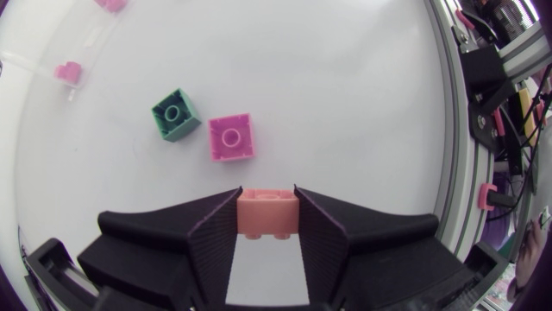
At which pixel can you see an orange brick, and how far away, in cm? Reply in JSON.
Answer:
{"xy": [268, 218], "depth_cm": 9.0}

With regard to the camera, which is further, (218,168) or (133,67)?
(133,67)

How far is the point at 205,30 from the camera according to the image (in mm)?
180

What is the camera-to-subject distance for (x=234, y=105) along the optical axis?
0.16 metres

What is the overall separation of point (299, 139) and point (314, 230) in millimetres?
97

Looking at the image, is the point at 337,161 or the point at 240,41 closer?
the point at 337,161

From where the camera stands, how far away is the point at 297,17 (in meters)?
0.18

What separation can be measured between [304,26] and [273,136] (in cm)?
12.2

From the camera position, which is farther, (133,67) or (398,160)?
(133,67)

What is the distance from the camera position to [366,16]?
180mm

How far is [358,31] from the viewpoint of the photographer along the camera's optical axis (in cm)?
17.5

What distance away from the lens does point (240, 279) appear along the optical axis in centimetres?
14.0

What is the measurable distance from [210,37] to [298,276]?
24.5cm

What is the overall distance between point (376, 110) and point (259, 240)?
6.11 inches

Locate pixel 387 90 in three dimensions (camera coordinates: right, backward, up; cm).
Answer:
(11.9, -16.4, 5.0)

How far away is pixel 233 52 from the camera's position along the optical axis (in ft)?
0.57

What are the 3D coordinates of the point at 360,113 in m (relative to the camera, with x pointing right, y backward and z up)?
(0.083, -0.160, 0.024)

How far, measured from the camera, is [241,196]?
0.314ft
